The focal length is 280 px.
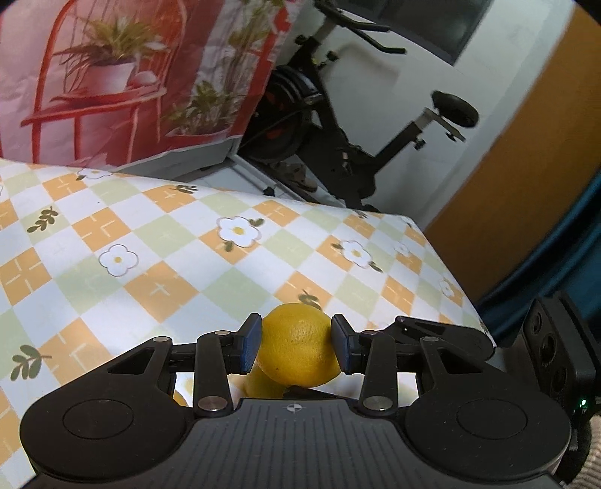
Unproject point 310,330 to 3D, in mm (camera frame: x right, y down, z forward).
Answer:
(9, 43, 156)

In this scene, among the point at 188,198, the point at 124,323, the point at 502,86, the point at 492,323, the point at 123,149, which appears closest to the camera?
the point at 124,323

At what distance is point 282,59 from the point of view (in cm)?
108.4

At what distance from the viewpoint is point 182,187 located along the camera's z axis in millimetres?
383

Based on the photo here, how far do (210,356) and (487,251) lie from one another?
91.2cm

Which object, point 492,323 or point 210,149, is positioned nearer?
point 492,323

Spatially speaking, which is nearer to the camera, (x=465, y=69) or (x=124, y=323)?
(x=124, y=323)

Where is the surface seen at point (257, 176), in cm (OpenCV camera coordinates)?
(-18.0, -37.6, 131.7)

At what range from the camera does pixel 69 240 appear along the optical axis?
0.775 feet

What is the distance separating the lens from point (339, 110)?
1329 millimetres

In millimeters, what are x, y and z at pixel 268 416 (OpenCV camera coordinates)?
(-6, 37, 56)

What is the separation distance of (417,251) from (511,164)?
0.454 meters

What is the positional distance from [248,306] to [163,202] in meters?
0.182

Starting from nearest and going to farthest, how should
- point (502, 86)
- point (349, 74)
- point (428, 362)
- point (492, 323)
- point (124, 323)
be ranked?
point (428, 362) → point (124, 323) → point (492, 323) → point (502, 86) → point (349, 74)

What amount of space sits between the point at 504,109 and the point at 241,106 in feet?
3.985

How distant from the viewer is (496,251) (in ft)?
2.359

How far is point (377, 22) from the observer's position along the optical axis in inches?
42.33

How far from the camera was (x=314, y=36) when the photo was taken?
3.124 feet

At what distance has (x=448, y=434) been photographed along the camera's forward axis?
4.4 cm

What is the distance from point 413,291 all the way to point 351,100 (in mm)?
1208

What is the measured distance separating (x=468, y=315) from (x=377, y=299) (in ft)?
0.739

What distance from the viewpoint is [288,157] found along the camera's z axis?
1301 millimetres

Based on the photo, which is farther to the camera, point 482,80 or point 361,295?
point 482,80
